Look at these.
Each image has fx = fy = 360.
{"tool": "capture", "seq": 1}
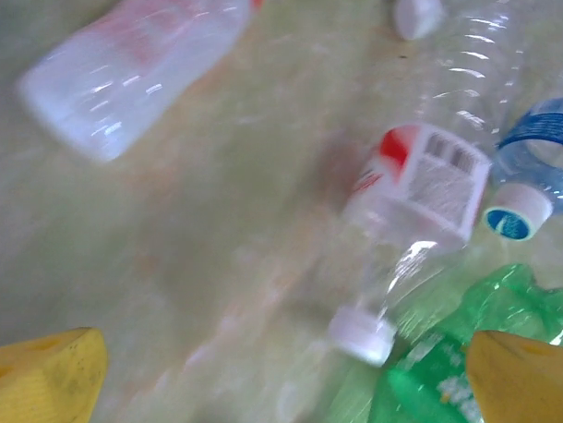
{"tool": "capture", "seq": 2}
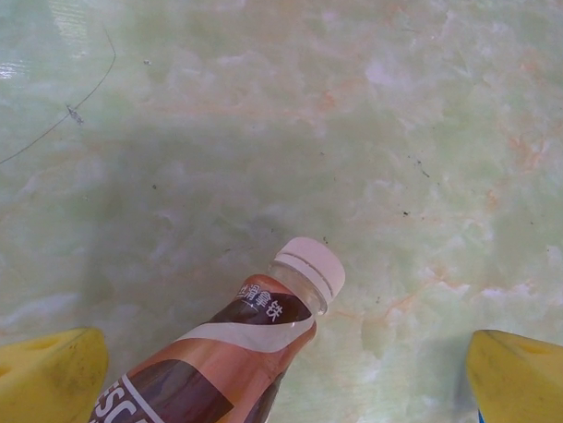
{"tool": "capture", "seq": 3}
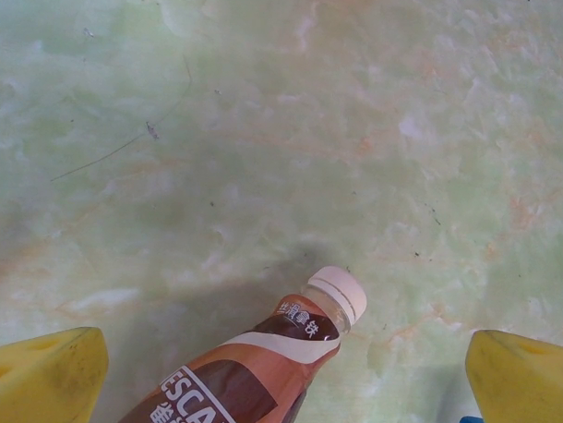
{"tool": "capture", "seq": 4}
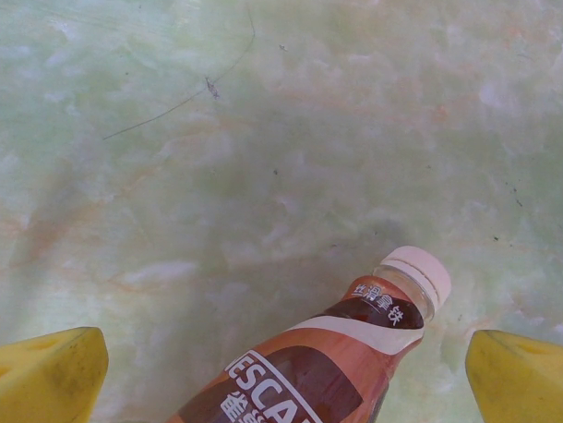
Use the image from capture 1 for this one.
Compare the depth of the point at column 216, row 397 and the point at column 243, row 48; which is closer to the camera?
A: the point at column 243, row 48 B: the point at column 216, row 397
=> B
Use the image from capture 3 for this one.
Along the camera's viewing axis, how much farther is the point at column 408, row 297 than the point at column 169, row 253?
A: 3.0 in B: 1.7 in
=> B
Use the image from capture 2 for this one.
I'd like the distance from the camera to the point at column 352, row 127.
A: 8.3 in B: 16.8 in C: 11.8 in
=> A
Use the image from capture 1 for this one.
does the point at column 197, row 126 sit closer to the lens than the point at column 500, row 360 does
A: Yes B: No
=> B
